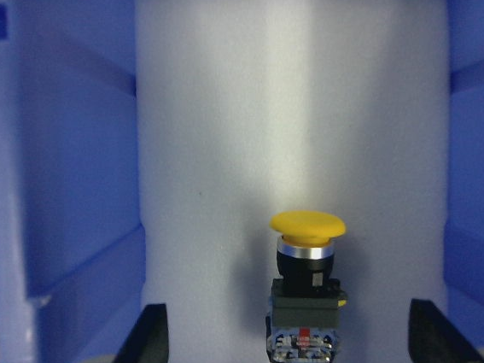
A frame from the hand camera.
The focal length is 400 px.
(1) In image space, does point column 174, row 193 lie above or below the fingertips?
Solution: above
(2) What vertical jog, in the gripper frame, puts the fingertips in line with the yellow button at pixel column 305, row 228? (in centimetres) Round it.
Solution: 2 cm up
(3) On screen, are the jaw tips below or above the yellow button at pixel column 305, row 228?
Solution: below
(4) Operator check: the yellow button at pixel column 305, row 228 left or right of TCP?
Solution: right
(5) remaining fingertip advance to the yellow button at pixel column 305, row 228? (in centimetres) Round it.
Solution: 4 cm
